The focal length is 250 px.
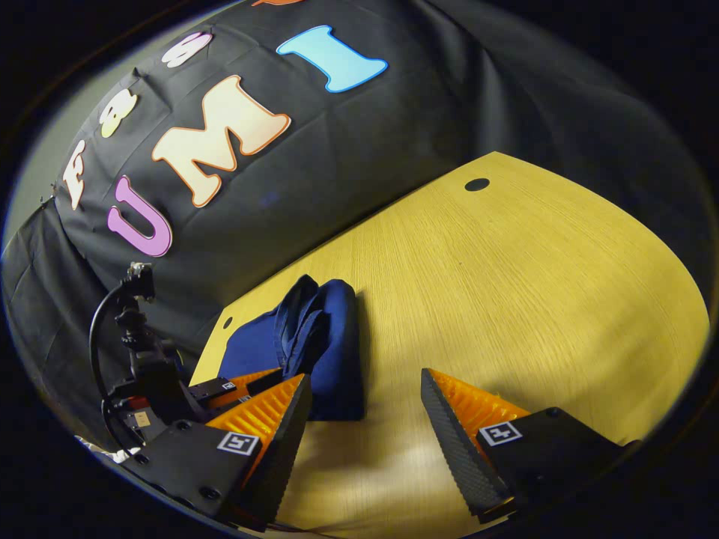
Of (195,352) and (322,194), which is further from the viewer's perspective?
(195,352)

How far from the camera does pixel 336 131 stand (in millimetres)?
467

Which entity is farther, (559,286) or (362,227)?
(362,227)

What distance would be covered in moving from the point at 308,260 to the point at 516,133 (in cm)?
72.5

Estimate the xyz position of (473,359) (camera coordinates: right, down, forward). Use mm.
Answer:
(119, 106, 214)

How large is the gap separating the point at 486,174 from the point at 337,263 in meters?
0.423

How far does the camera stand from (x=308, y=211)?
0.600 meters

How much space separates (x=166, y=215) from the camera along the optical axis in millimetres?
552

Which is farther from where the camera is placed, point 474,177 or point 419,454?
point 474,177

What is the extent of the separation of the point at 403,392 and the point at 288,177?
0.557 m

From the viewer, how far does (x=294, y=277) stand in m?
0.640

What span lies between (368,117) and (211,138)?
1.302 ft

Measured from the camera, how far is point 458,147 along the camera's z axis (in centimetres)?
49.4

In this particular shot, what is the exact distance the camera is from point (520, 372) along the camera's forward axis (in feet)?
0.560

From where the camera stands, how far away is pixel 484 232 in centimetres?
34.4

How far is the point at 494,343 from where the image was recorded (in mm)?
212

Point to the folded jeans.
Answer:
(338,351)

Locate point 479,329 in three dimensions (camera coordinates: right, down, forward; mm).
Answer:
(133, 75, 236)
